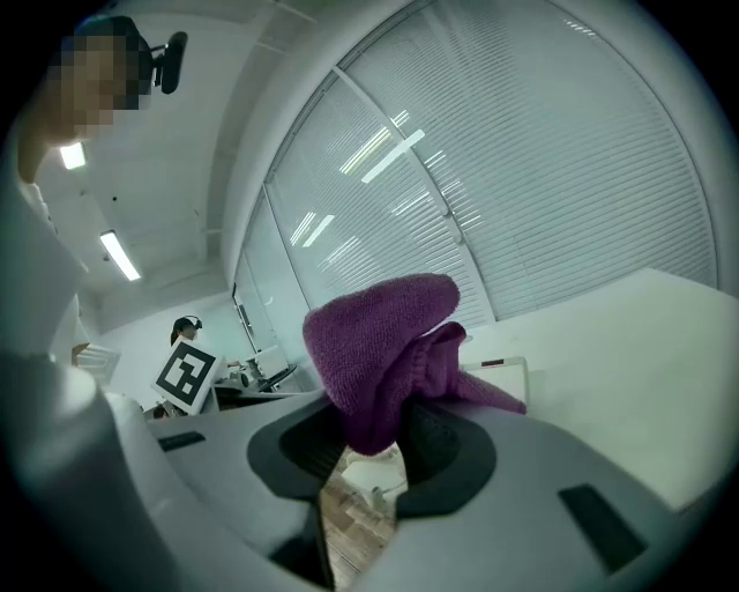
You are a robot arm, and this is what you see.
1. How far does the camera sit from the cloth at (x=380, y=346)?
Around 7.7 cm
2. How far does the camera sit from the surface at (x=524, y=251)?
Around 44.4 cm
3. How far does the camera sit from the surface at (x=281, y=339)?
Around 185.1 cm
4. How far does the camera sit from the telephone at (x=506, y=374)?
Around 22.2 cm
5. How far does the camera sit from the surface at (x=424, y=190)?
Around 58.3 cm
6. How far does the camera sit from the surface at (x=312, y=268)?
Around 112.4 cm
